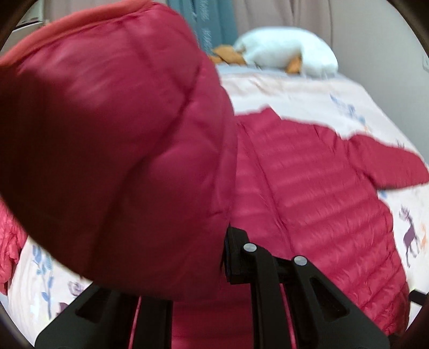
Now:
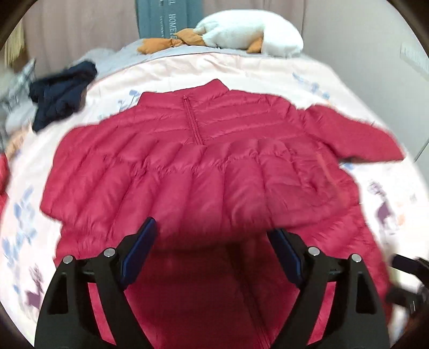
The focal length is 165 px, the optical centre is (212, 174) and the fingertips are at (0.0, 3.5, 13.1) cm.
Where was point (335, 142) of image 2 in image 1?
[374, 173]
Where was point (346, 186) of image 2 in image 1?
[382, 215]
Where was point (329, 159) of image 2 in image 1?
[369, 190]
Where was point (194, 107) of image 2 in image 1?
[251, 135]
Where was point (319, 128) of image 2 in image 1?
[361, 159]
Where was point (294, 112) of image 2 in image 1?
[340, 144]
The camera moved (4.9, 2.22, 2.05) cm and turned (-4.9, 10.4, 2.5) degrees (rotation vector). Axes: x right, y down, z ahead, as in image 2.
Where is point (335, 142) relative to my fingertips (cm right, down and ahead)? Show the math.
Match in image 1: (374, 173)
Lens distortion: too large to triangulate
Depth ≈ 22.6 cm
Right of the camera ≈ 21.4 cm
Down from the camera ≈ -5.4 cm
From the fingertips = (right, down, depth) - fingertips = (21.4, -5.4, 22.6) - (0.0, 3.5, 13.1) = (21.4, -8.9, 9.5) cm
Between the fingers? no
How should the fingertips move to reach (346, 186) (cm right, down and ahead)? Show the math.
Match in image 1: (382, 215)
Lens distortion: too large to triangulate
Depth ≈ 17.1 cm
Right of the camera ≈ 18.6 cm
Down from the camera ≈ 1.8 cm
From the fingertips = (right, down, depth) - fingertips = (18.6, 1.8, 17.1) - (0.0, 3.5, 13.1) = (18.6, -1.7, 4.0) cm
Between the fingers? no
